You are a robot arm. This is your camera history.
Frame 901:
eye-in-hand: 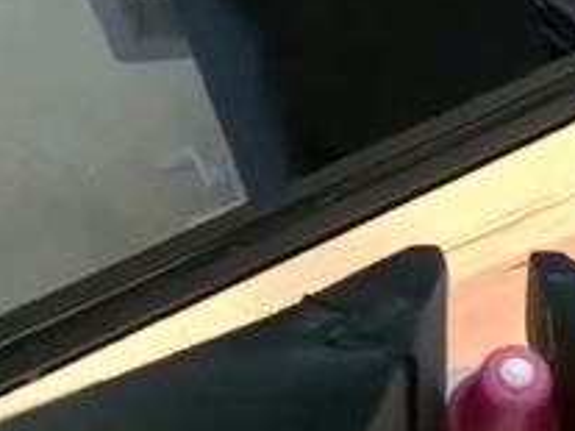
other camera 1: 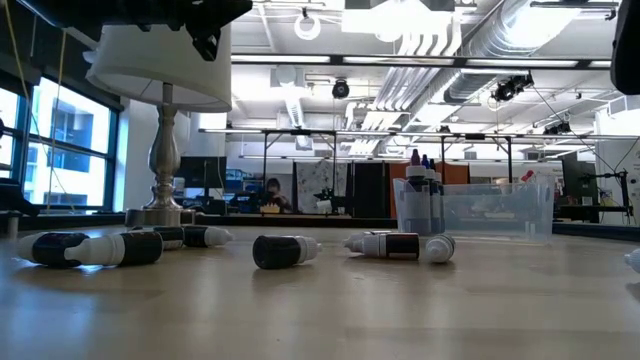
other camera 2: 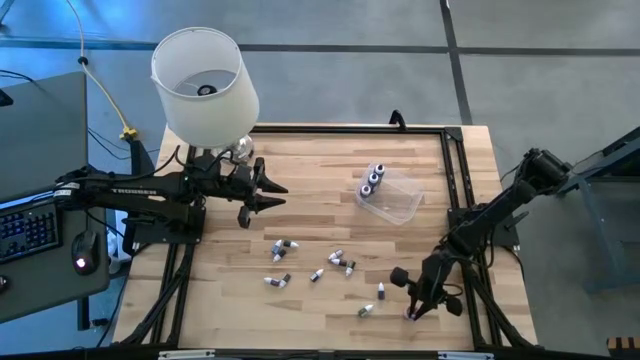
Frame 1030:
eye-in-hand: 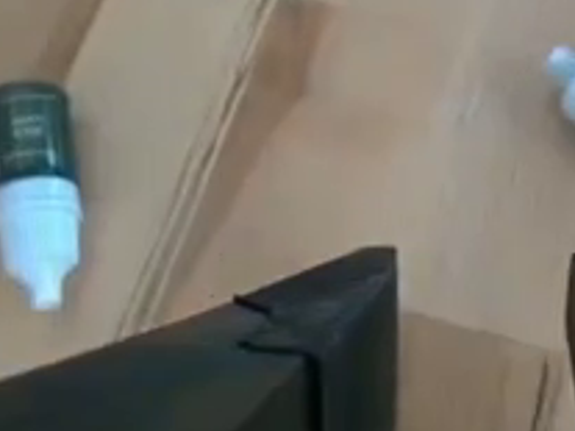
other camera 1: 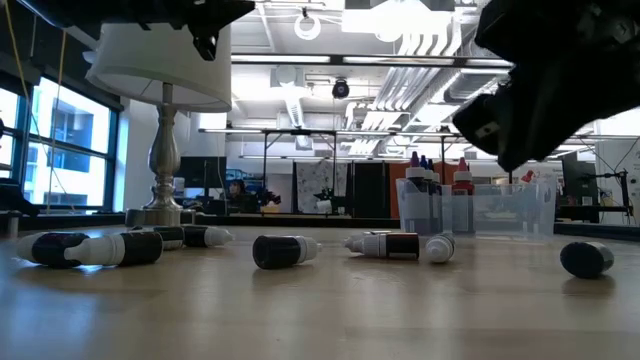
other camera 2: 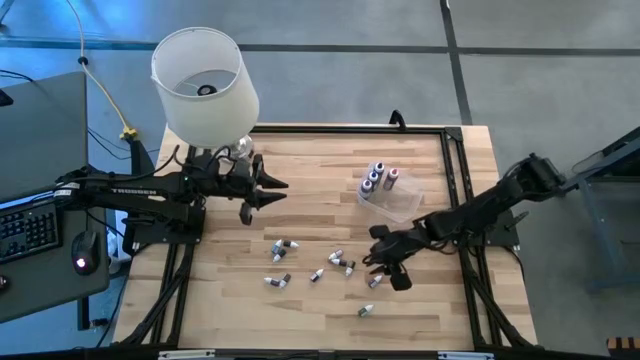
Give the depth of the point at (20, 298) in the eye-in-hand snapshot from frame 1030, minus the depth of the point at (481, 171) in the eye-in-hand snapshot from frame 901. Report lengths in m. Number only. -0.035
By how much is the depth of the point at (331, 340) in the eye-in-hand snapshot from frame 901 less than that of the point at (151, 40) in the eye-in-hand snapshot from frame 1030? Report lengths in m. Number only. 0.132
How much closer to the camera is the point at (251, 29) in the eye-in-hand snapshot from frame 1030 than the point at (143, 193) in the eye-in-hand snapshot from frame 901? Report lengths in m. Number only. 0.995
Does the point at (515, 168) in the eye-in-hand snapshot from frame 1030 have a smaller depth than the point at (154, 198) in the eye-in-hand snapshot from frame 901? Yes.
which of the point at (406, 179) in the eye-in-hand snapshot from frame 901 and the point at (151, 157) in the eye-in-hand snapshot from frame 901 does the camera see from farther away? point at (151, 157) in the eye-in-hand snapshot from frame 901
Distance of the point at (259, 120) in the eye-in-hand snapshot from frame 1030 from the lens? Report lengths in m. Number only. 0.198
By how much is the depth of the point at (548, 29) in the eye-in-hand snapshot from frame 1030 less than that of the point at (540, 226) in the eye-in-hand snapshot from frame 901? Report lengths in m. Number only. 0.038
